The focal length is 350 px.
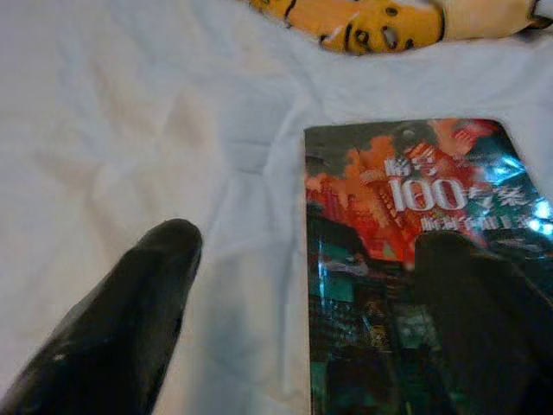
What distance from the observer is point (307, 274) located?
0.183 metres

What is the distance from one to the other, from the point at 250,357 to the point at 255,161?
0.133 meters

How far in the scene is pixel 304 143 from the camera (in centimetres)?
25.2

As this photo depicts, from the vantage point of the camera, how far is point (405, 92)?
29.9 cm

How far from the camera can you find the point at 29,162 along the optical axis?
265mm

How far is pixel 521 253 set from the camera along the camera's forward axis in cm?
18.5

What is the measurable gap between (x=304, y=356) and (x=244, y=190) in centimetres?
10.8

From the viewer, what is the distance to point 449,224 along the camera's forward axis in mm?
200

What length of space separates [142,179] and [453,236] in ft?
0.688

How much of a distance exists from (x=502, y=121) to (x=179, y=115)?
0.859ft

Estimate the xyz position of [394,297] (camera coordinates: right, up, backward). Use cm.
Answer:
(5.7, -4.5, -17.3)

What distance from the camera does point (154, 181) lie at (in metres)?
0.239

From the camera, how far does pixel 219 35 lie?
15.99 inches

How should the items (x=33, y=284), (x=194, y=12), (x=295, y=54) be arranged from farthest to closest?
(x=194, y=12) > (x=295, y=54) > (x=33, y=284)

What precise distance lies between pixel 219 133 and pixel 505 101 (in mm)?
236

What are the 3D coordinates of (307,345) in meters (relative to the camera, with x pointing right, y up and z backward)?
(0.012, -0.064, -0.161)

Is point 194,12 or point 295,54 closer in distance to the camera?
point 295,54

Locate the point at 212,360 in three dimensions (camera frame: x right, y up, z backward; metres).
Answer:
(-0.031, -0.070, -0.158)

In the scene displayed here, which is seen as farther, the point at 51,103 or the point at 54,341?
the point at 51,103

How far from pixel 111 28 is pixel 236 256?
41.4 cm

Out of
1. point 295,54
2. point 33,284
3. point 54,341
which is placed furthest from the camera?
point 295,54

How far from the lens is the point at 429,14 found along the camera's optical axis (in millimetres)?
342
